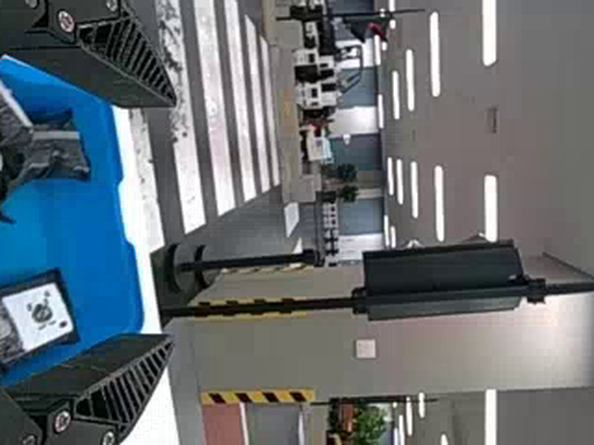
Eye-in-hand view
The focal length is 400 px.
The straight-line distance between the labelled packet located at (36, 316) and pixel (490, 373) is 9.1 feet.
The depth of the labelled packet located at (36, 316) is 1.4 feet.
Measured point to point, pixel (88, 147) and pixel (526, 267) are 10.1 feet apart.
